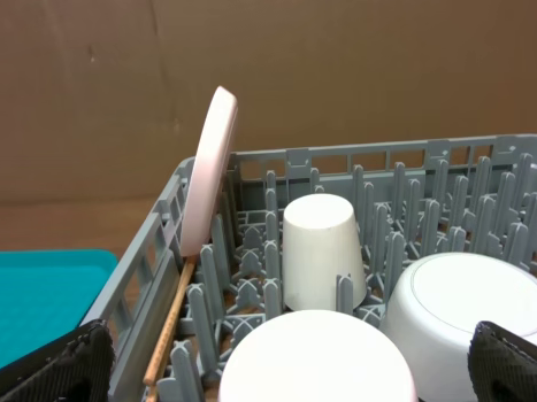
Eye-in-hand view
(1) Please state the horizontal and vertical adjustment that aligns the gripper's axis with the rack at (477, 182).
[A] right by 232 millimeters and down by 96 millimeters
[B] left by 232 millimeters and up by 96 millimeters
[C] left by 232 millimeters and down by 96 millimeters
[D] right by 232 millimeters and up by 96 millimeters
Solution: [A] right by 232 millimeters and down by 96 millimeters
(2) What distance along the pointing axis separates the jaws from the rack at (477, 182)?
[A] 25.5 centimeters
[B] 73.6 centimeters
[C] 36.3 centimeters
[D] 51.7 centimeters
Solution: [C] 36.3 centimeters
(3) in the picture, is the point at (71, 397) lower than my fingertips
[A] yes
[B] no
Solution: [A] yes
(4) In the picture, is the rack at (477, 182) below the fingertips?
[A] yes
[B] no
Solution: [B] no
